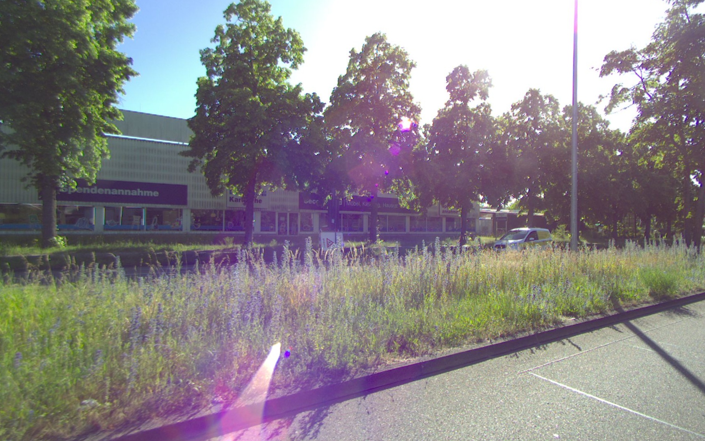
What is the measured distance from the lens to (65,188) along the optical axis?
1049 inches

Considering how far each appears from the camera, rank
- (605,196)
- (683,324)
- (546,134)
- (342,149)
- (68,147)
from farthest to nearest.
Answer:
(605,196), (546,134), (342,149), (68,147), (683,324)

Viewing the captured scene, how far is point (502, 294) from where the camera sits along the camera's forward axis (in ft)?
19.0

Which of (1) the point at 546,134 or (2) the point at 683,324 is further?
(1) the point at 546,134

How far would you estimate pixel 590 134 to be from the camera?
45.7 m

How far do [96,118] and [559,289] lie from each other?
22752mm

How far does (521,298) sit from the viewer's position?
19.2 feet

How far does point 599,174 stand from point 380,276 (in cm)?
4759

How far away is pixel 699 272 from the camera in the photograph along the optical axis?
10172 millimetres

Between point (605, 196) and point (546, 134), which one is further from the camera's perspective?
point (605, 196)

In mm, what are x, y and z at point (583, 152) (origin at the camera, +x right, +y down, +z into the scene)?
(28710, -8085, 49346)

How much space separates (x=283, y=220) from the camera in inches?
1401

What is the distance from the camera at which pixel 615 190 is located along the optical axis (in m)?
50.2

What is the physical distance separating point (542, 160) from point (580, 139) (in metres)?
11.0

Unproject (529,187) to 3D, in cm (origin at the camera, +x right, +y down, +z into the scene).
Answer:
(1695, -307, 3808)

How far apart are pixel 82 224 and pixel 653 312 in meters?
31.2

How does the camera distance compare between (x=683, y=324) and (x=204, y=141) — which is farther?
(x=204, y=141)

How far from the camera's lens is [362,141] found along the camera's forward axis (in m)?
26.5

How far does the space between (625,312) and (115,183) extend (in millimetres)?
30580

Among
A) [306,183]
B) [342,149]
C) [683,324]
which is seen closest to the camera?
[683,324]

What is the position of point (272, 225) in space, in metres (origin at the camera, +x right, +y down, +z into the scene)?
(-6.98, 0.44, 35.01)

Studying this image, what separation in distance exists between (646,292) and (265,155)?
710 inches

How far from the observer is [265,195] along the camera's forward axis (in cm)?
3440
